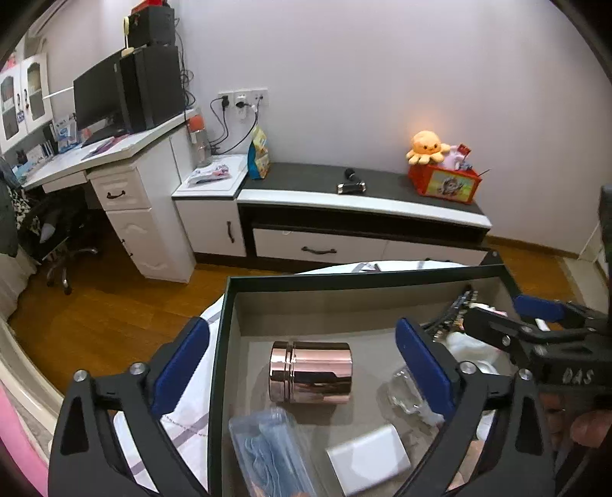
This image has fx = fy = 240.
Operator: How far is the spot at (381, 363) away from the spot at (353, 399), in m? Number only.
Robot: 0.039
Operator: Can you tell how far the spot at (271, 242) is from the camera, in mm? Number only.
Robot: 1047
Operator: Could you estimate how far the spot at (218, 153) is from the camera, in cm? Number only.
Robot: 112.2
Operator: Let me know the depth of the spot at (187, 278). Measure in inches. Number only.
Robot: 43.3
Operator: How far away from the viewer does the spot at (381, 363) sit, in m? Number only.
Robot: 0.173
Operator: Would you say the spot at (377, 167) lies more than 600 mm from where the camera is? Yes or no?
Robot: yes
